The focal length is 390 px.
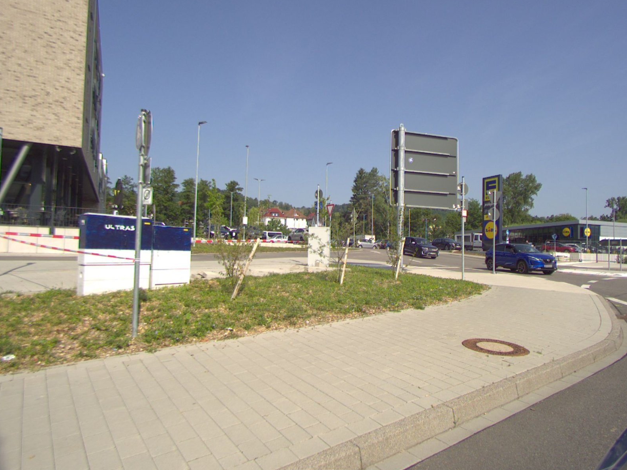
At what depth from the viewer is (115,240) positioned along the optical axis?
7.11 meters

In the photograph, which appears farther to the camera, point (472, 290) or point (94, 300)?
point (472, 290)

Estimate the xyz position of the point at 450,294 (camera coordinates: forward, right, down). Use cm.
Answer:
(852, 302, 126)

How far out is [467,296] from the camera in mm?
8450

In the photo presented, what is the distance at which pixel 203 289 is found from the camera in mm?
7845

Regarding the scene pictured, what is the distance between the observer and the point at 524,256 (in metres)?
20.5

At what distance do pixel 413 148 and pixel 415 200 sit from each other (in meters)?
2.02

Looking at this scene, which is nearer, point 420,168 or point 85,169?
point 420,168

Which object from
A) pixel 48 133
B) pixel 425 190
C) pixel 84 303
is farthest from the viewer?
pixel 48 133

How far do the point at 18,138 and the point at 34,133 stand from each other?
0.69 metres

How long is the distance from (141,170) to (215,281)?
13.2ft

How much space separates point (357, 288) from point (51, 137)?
1986 cm

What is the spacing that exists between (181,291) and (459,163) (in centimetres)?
1275

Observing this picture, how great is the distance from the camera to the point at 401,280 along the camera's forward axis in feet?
35.1

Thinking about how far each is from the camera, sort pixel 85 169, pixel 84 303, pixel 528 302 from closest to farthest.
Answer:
1. pixel 84 303
2. pixel 528 302
3. pixel 85 169

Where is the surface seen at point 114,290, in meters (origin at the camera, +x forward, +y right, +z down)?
(7.13, -3.53, 0.95)

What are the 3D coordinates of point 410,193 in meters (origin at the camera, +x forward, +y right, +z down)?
(15.53, 3.91, -1.61)

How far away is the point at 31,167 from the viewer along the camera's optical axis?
22151 mm

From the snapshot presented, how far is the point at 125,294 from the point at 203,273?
272cm

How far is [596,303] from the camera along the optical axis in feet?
28.2

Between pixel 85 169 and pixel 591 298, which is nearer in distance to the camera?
pixel 591 298

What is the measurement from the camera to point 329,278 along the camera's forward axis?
10.2m

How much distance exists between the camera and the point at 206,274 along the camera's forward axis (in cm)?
962
